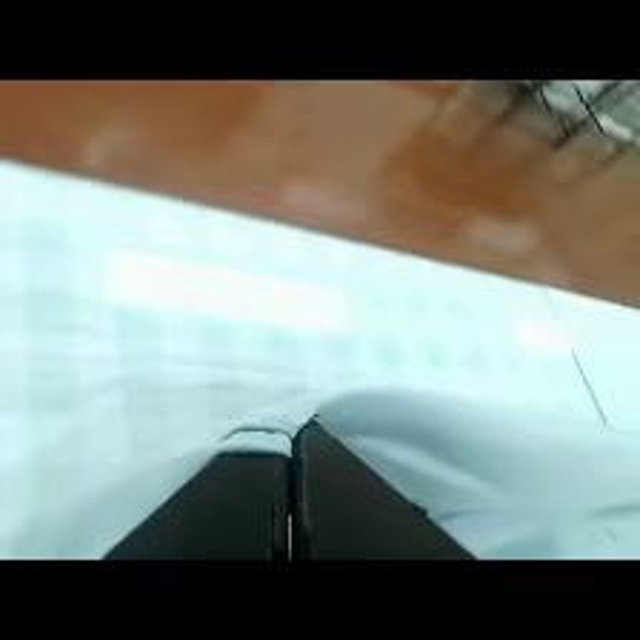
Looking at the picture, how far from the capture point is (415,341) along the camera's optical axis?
825mm

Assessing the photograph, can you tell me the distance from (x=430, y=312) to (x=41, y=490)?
0.538 meters

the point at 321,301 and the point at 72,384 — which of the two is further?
the point at 321,301

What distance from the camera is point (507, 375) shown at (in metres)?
0.895

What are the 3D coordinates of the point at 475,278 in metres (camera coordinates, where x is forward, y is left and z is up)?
(0.975, -0.252, 0.074)

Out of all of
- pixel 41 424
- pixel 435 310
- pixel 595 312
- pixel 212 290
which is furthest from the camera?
pixel 595 312

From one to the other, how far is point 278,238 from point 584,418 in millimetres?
499

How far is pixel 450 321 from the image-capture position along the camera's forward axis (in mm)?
886

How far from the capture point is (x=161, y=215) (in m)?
0.688

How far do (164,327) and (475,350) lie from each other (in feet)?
1.442

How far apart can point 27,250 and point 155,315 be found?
0.122 meters

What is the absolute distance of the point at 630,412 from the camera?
102.8 cm

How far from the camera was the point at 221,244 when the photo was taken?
0.717 meters

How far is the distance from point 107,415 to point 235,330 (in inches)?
6.63

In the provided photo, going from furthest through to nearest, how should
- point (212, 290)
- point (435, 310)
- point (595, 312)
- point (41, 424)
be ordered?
point (595, 312), point (435, 310), point (212, 290), point (41, 424)

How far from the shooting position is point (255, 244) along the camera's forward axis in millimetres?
749

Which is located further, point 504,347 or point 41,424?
point 504,347

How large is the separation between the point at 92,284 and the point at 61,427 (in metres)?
0.141

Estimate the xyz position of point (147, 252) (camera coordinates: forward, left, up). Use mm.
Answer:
(654, 144, 74)

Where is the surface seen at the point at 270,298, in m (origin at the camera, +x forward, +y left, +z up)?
(0.718, 0.029, 0.034)

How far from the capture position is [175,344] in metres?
0.619

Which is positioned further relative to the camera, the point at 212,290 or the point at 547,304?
the point at 547,304

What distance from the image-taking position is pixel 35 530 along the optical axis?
0.468 m
